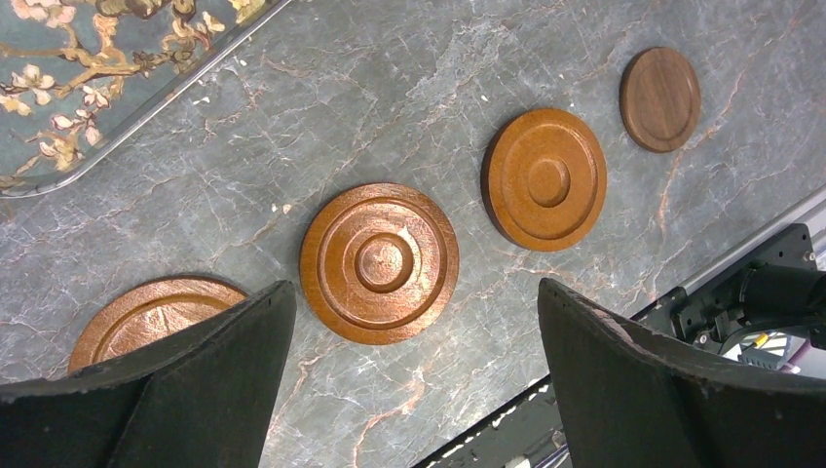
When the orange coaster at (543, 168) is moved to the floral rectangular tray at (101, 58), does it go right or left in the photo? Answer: left
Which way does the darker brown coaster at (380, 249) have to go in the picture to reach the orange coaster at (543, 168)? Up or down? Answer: up
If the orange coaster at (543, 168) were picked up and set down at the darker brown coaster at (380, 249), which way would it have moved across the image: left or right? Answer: left
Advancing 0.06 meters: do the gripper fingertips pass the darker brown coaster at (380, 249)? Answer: no
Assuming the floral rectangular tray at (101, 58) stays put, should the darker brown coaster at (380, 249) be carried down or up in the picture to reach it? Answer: up
